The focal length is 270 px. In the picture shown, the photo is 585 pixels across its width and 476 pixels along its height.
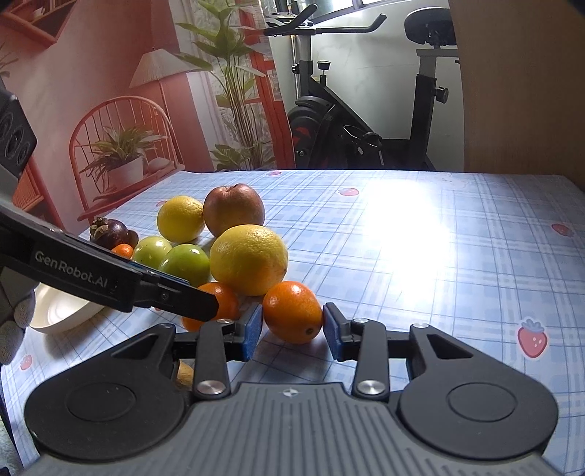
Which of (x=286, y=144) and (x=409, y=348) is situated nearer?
(x=409, y=348)

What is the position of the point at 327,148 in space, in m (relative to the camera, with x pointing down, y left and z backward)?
(-0.423, -0.170, -1.168)

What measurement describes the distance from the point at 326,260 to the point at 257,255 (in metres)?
0.072

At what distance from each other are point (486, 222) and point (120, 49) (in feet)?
3.682

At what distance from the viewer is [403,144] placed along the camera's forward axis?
0.856m

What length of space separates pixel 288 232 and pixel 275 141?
97.2cm

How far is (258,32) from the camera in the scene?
89.6 cm

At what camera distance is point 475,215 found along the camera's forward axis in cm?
23.4

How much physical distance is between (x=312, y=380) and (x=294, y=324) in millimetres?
39

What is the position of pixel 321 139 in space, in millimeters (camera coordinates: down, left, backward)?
(-458, -142, -1148)

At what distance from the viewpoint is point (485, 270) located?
0.566 feet

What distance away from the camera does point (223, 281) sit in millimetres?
194

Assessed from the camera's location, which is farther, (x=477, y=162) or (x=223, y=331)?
(x=477, y=162)

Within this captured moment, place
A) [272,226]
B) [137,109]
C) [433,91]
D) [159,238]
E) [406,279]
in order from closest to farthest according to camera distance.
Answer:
[406,279] → [159,238] → [272,226] → [433,91] → [137,109]

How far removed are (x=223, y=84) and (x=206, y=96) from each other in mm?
92

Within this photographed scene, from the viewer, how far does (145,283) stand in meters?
0.121

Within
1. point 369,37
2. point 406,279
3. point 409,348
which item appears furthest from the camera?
point 369,37

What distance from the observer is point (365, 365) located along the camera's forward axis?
0.067 meters

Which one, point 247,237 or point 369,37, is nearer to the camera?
point 247,237

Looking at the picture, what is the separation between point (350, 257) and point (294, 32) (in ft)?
3.378

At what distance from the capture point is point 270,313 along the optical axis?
0.460ft

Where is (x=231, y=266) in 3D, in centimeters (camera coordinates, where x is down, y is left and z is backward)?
(1.7, 4.1, -18.9)

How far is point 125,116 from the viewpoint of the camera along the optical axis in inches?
30.30
